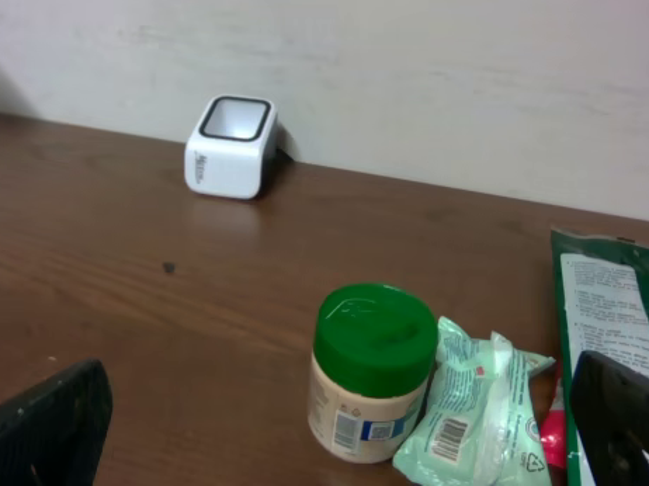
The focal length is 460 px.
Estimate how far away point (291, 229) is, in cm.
47.8
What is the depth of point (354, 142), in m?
0.607
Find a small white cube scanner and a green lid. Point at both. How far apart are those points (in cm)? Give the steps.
Small white cube scanner: at (231, 146), depth: about 50.3 cm
Green lid: at (377, 330), depth: about 23.5 cm
Gap in the image plane: about 19.8 cm
Depth gap = 50.3 - 23.5 = 26.8 cm
Straight-line distance = sqrt(gap in the image plane^2 + depth gap^2) = sqrt(19.8^2 + 26.8^2) = 33.3 cm
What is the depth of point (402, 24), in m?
0.525
